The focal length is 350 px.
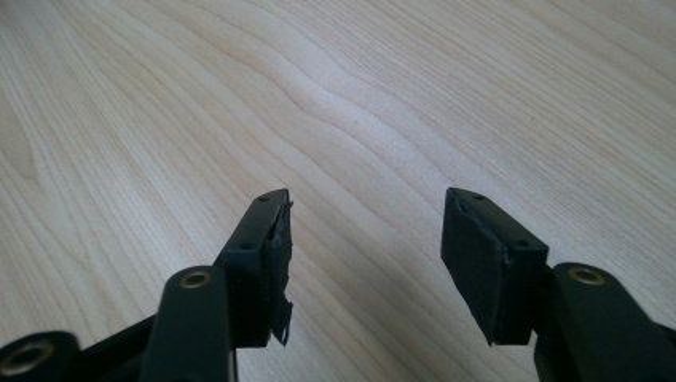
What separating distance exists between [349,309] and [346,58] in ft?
0.36

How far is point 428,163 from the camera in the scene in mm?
138

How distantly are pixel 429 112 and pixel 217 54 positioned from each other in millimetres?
102

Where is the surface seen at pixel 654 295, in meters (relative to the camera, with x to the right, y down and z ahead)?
(0.108, 0.035, 0.117)

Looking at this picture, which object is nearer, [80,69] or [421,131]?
[421,131]

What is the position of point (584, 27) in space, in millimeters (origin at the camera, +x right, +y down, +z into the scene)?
(111, -74, 154)

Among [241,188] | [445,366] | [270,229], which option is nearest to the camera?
[270,229]

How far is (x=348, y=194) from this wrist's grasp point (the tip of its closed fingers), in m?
0.03

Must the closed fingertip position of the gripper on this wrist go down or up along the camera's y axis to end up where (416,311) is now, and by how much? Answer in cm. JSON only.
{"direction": "down", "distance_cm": 3.4}

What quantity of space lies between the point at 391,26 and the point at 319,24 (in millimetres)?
34

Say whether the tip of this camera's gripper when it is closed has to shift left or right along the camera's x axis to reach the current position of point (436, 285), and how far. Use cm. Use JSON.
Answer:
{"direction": "right", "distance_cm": 2.6}

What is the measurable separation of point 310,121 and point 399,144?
0.04 meters

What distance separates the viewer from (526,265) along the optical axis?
0.07 meters

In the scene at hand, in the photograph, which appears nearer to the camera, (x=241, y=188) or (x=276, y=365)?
(x=276, y=365)

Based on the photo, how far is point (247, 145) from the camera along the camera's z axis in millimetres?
147

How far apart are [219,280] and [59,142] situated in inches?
5.59

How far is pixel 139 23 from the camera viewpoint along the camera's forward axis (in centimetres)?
17.5

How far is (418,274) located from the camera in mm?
125

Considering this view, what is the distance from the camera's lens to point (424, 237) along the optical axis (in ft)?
0.42

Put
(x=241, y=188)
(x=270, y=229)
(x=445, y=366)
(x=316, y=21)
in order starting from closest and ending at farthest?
(x=270, y=229) → (x=445, y=366) → (x=241, y=188) → (x=316, y=21)

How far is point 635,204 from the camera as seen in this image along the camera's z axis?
0.13 m

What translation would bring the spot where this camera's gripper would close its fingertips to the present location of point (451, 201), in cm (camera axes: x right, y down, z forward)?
(2.2, -0.6, -1.9)

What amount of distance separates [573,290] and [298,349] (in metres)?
0.09

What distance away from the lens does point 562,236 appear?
0.12 m

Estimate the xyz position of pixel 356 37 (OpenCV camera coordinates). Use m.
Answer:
(0.009, -0.072, 0.161)

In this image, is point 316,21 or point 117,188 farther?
point 316,21

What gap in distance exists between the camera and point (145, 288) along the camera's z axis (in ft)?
0.43
